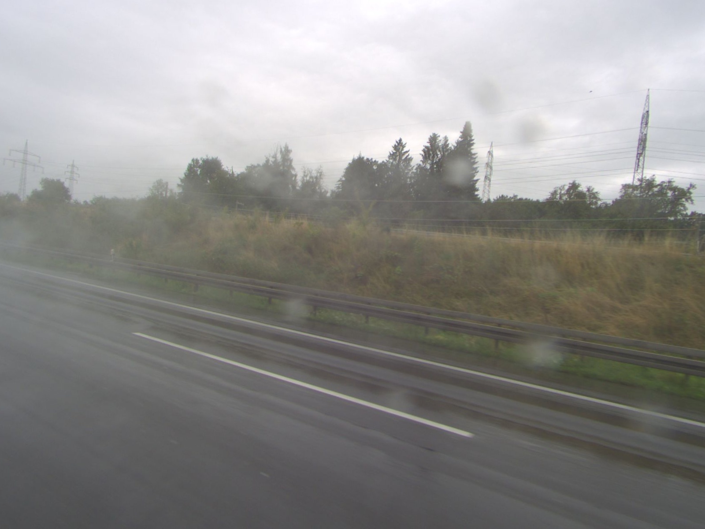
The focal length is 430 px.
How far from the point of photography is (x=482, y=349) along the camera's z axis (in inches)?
440

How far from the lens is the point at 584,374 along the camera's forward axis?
990 cm

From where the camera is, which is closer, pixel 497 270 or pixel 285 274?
pixel 497 270

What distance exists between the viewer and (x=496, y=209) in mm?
75685

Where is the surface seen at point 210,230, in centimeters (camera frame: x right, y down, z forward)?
(-893, -206, 2720)

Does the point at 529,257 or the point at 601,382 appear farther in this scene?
the point at 529,257

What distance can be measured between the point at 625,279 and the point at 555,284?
2199mm

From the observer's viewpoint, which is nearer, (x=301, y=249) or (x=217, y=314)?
(x=217, y=314)

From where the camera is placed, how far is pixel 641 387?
928 cm

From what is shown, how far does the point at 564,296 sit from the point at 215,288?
12.8 meters

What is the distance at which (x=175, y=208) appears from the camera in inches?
1177

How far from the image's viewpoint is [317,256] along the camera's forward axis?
21.4 meters

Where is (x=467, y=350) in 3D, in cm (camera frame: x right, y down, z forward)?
(296, 213, 1122)

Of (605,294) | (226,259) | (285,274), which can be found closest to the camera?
(605,294)

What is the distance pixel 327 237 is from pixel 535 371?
1470 centimetres

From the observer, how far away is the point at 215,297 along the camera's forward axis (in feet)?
52.9

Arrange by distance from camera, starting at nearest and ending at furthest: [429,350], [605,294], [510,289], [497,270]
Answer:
[429,350], [605,294], [510,289], [497,270]

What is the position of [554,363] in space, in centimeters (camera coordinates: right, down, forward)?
(481, 228, 1035)

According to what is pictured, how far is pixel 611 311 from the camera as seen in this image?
13772 millimetres

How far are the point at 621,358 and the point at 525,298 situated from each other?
5.45 meters

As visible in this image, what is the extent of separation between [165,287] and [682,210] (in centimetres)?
7337

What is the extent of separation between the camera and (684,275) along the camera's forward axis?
14.9 metres

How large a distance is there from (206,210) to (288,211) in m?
7.98
